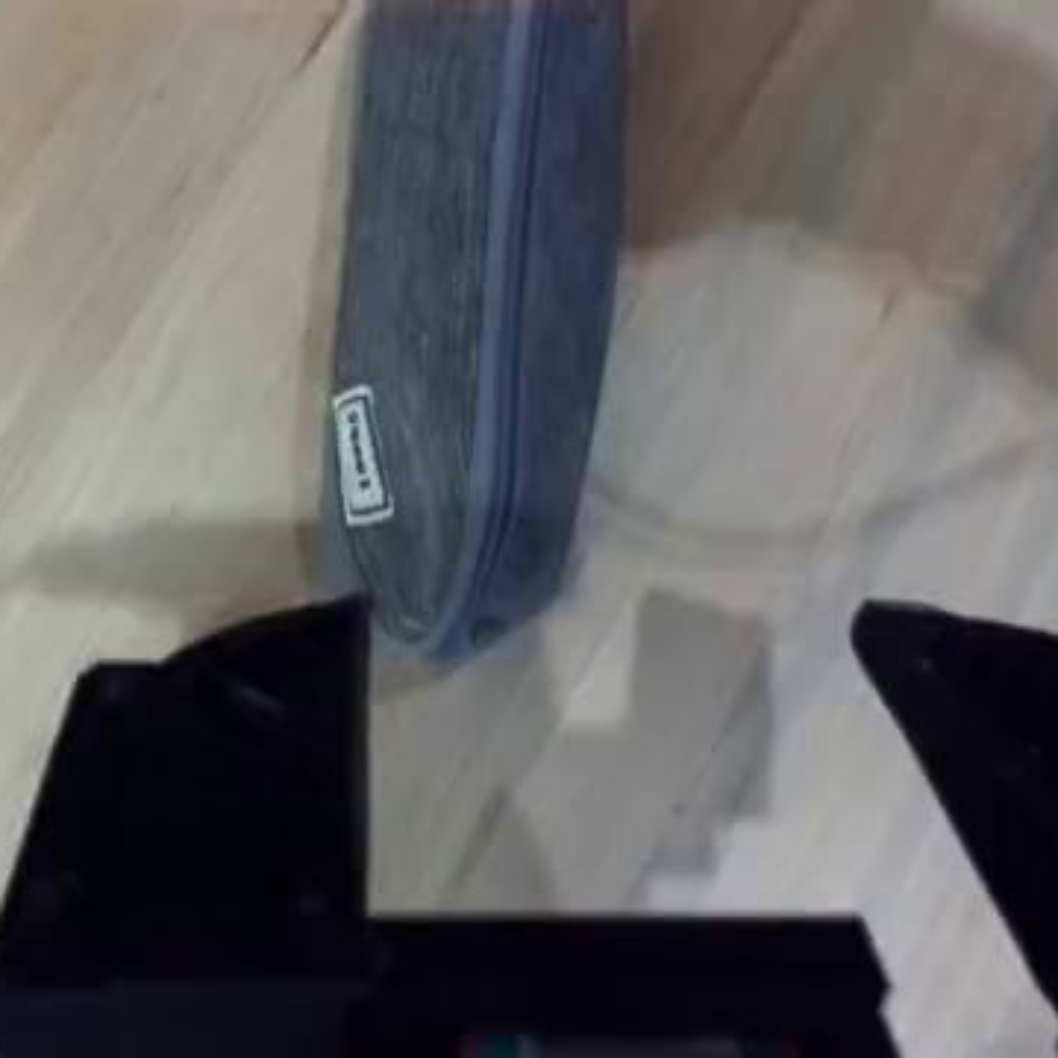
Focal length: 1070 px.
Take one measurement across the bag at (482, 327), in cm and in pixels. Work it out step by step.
Physical size ≈ 7.9 cm
Endpoints: (335, 315), (607, 338)
Size in the image = √((607 − 335)² + (338 − 315)²) = 273 px
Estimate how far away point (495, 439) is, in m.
0.260
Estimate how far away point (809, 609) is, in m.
0.349
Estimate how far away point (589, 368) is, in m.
0.308
